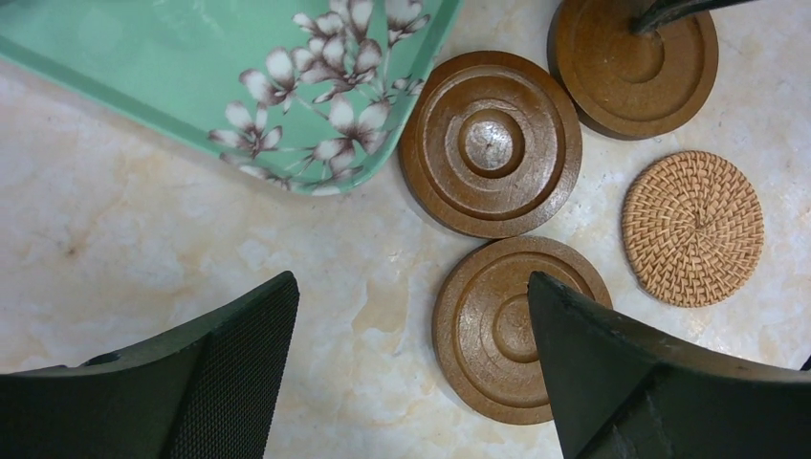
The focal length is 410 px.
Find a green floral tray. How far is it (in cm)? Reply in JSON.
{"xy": [277, 81], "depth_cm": 23.0}
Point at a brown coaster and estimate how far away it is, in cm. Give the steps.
Position in the image: (485, 349)
Endpoints: (469, 404), (556, 240)
Apparent size = √((556 − 469)² + (404 − 240)²) = 186 px
True size ≈ 10.7 cm
Distance from the camera = focal length × true size ÷ apparent size = 410 × 10.7 ÷ 186 = 23.6 cm
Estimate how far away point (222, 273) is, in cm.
22.8
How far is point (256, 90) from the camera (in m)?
0.228
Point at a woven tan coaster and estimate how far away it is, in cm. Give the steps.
Position in the image: (690, 212)
Endpoints: (669, 157), (717, 301)
Apparent size = √((717 − 669)² + (301 − 157)²) = 152 px
True size ≈ 9.8 cm
Distance from the camera = focal length × true size ÷ apparent size = 410 × 9.8 ÷ 152 = 26.4 cm
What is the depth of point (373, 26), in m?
0.237
